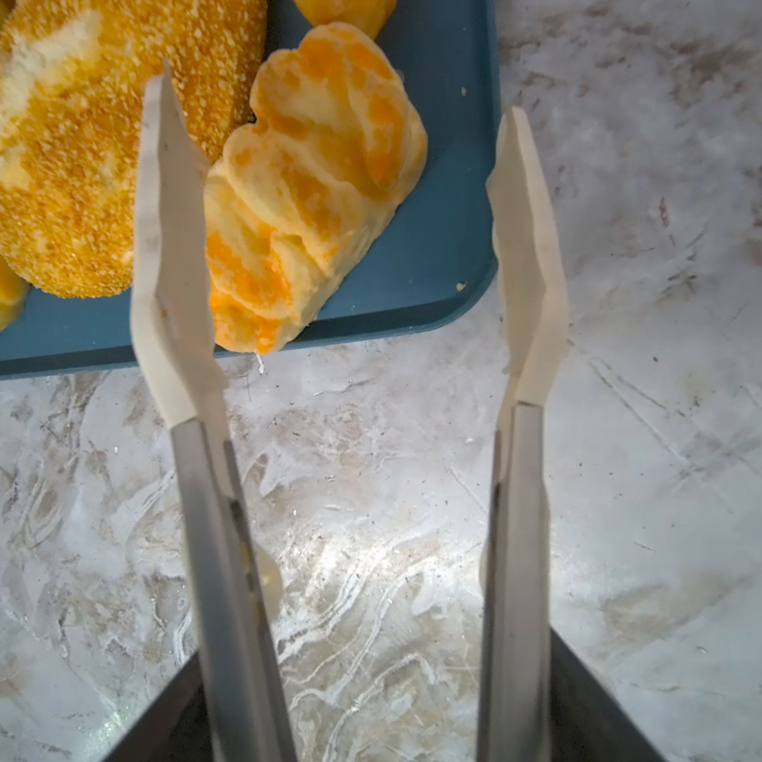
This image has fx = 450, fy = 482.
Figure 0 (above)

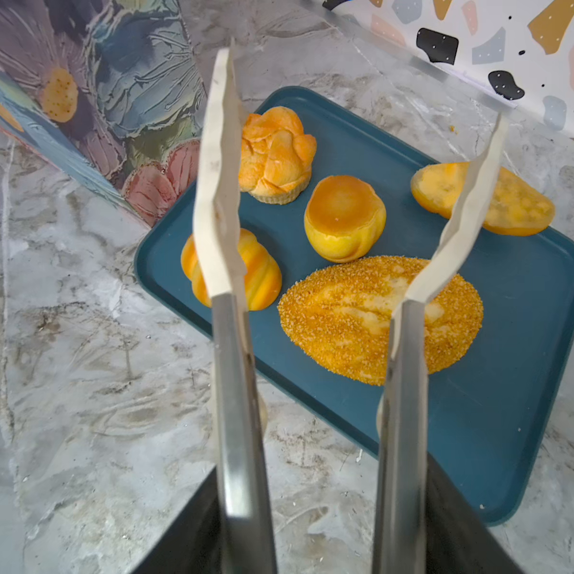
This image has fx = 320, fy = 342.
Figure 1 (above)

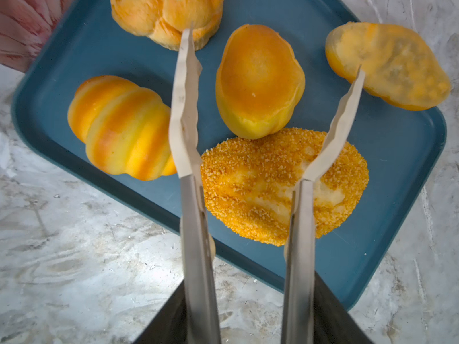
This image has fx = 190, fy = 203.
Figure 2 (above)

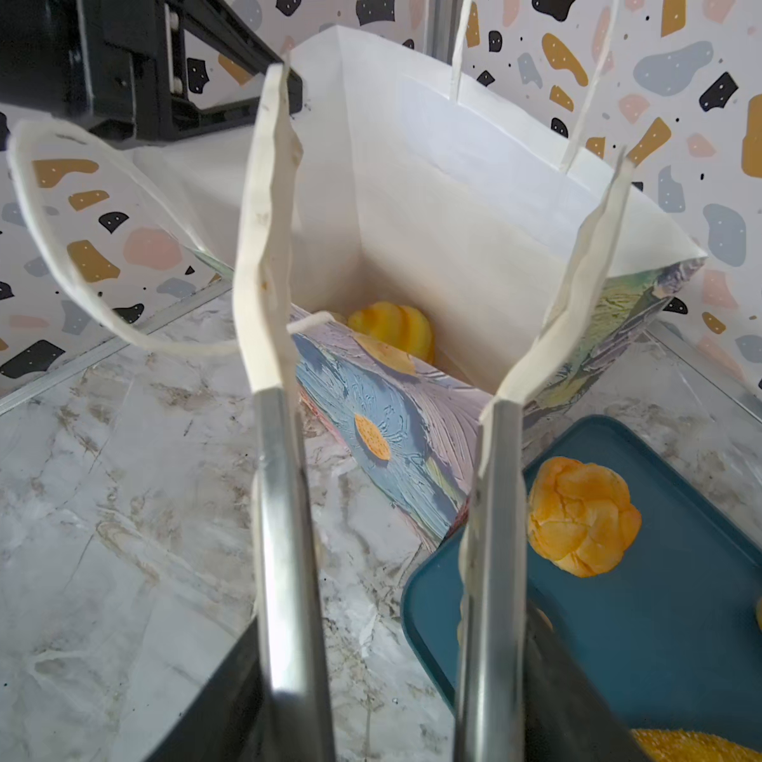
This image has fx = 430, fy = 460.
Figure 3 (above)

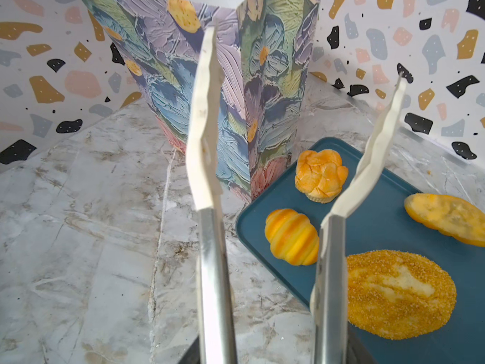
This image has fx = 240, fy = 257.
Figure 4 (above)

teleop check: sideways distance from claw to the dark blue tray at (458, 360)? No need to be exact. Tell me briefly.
From here, 23 cm to the right.
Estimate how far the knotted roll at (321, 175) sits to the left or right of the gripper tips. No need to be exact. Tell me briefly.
My estimate is 7 cm to the right.
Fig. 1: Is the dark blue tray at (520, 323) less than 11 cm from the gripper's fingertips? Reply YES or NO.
NO
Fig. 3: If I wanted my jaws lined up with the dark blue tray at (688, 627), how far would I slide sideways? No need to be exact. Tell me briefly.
Estimate: 23 cm to the right.
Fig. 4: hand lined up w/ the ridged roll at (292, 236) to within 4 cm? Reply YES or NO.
NO
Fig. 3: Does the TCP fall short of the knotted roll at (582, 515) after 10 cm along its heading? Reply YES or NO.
YES
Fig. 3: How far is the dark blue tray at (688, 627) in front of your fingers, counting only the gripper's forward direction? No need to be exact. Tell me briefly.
I'd say 15 cm.
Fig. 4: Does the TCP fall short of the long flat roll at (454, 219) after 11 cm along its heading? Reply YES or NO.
YES
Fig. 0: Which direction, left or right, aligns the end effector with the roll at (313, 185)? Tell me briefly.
Left, as far as I can tell.
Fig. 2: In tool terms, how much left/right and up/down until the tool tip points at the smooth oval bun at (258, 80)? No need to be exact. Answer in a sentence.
The move is 1 cm to the right and 8 cm up.
